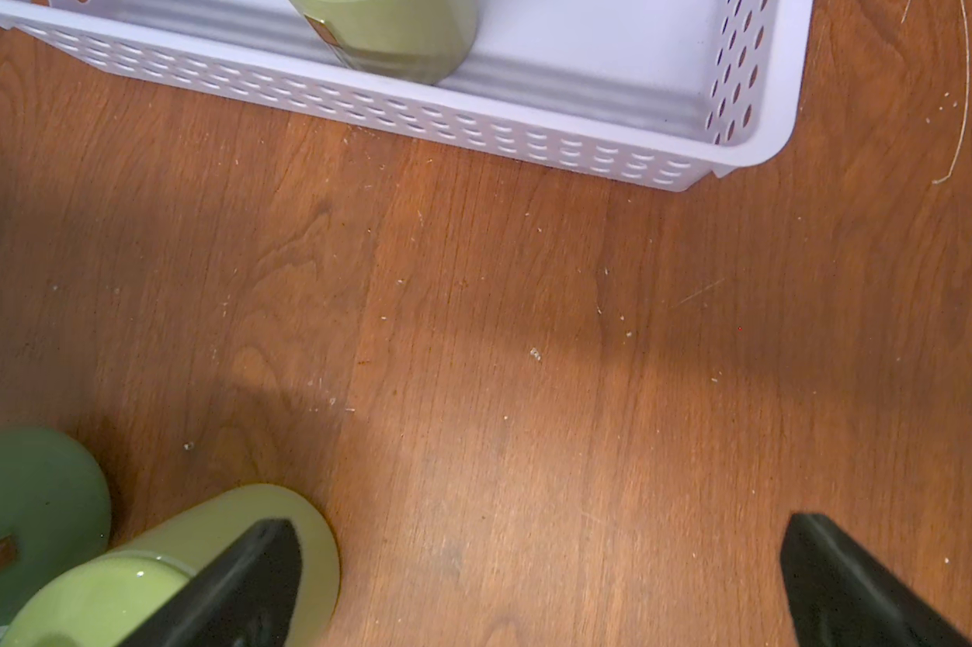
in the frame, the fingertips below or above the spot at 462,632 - above
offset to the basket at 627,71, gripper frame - right by 1.6 in; up by 1.8 in; forward by 8.4 in
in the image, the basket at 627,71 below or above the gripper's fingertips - above
